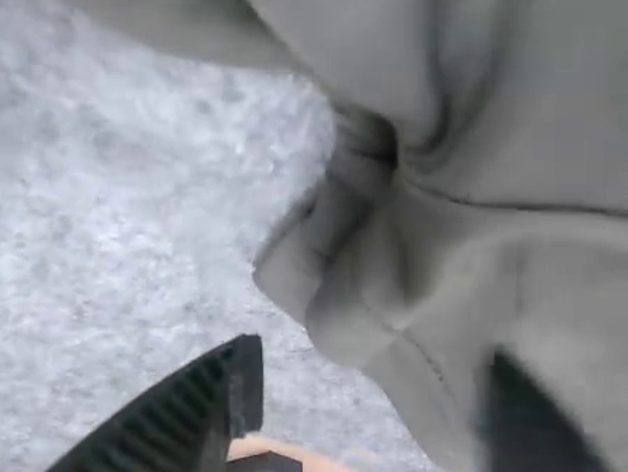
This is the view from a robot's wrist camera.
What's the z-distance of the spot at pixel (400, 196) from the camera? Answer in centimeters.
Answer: 13.1 cm
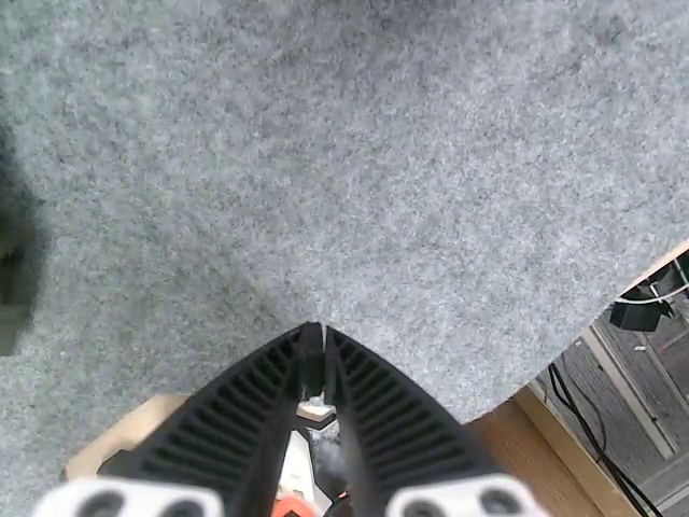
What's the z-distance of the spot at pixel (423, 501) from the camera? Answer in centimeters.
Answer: 7.5 cm
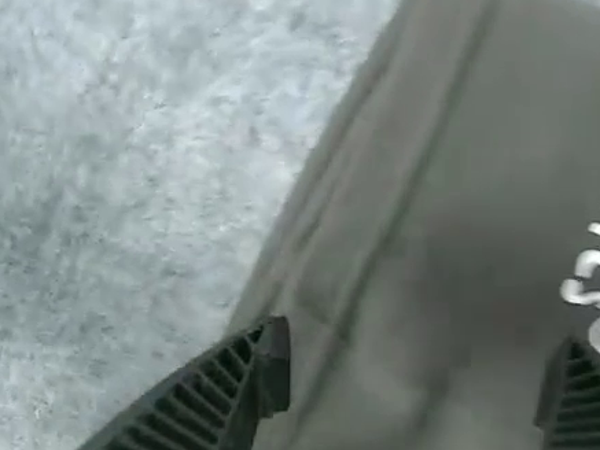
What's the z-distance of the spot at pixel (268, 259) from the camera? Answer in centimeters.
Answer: 17.6 cm
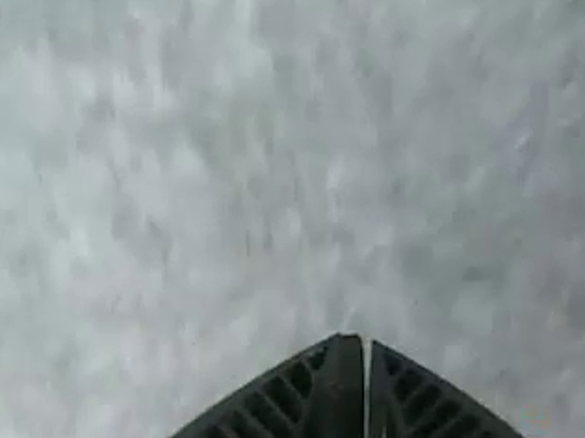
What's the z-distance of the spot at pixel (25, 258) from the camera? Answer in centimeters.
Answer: 24.5 cm
